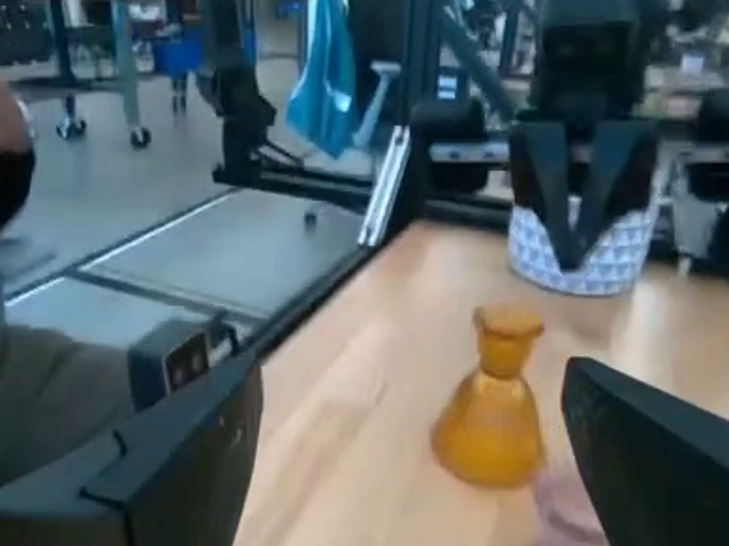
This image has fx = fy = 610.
what is distance of the surface at x=429, y=389 to the camera
In cm, please.

42.4

How far is the surface at x=94, y=87 to the surface at x=637, y=29 in cm?

469.8

How far back from the lens is the surface at x=707, y=117 in cm?

31.0

How far would I have to move to get from the surface at x=429, y=389 to the surface at x=660, y=29 in a straight line in cm?

25.5

What's the distance from my viewpoint to the surface at x=637, y=29 in cm?

29.9

When you look at this photo, can you tell me which of the two, the surface at x=316, y=515 or the surface at x=94, y=87, is positioned farther away from the camera that took it?

surface at x=94, y=87

What distance is the surface at x=459, y=464 from the camera at in cm?

34.6

Report the depth value at the surface at x=660, y=29. In cm, please.

30.1

